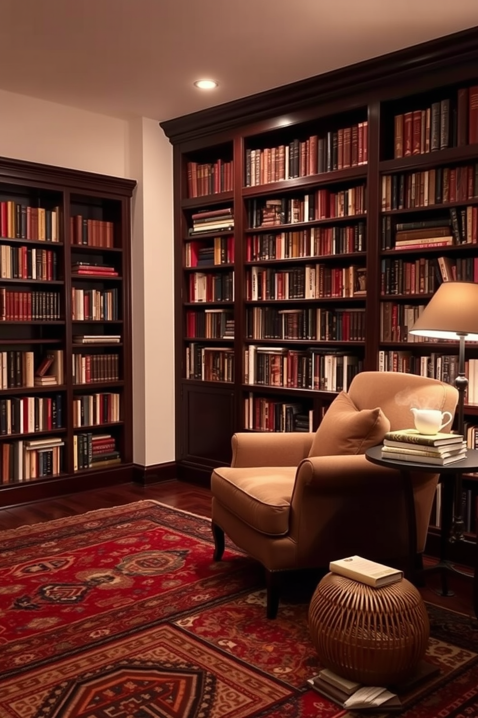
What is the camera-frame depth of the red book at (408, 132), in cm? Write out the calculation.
Opposite edges: (408, 112), (408, 156)
Real span across the view ~ 23.8 cm
Apparent span = 156 - 112 = 44 px
Focal length ~ 670 px
Depth = focal length * real span / apparent span = 670 * 23.8 / 44 = 362.4 cm
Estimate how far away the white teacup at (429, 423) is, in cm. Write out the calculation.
Opposite edges: (411, 412), (452, 416)
Real span across the view ~ 16.7 cm
Apparent span = sqrt((452 - 411)**2 + (416 - 412)**2) = 41 px
Depth = focal length * real span / apparent span = 670 * 16.7 / 41 = 272.9 cm
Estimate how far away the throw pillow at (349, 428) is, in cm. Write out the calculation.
Opposite edges: (317, 428), (390, 428)
Real span across the view ~ 31.7 cm
Apparent span = 390 - 317 = 73 px
Depth = focal length * real span / apparent span = 670 * 31.7 / 73 = 290.9 cm
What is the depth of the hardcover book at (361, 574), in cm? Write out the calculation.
Opposite edges: (334, 561), (397, 582)
Real span across the view ~ 22.4 cm
Apparent span = sqrt((397 - 334)**2 + (582 - 561)**2) = 66 px
Depth = focal length * real span / apparent span = 670 * 22.4 / 66 = 227.4 cm
